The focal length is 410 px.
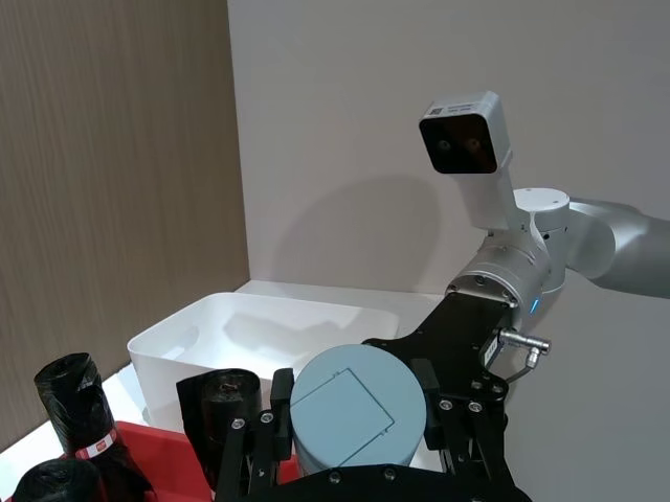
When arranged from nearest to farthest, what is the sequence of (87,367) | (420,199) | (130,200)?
(87,367)
(130,200)
(420,199)

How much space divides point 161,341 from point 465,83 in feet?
2.256

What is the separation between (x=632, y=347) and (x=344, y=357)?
0.913m

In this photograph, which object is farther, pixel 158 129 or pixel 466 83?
pixel 466 83

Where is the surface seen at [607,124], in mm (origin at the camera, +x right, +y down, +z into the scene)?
(487, -218, 736)

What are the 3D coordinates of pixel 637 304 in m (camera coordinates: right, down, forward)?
(0.597, 0.118, 0.812)

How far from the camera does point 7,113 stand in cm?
46.4

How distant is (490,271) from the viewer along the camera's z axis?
288 mm

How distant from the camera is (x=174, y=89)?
2.397ft

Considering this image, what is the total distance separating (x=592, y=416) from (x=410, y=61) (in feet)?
2.780

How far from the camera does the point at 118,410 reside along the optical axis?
547 millimetres

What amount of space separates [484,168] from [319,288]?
75.0cm

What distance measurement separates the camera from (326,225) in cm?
93.4

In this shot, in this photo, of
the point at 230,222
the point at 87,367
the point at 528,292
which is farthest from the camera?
the point at 230,222

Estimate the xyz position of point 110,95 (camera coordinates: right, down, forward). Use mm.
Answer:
(-332, -220, 599)

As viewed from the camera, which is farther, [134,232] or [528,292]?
[134,232]

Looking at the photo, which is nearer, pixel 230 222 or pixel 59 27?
pixel 59 27

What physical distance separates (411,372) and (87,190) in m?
0.570

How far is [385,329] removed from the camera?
1.824 ft

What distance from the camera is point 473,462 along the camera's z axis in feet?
0.461

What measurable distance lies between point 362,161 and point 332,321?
40.8 centimetres

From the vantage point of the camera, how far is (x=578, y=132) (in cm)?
75.1

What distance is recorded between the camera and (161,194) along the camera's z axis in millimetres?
714
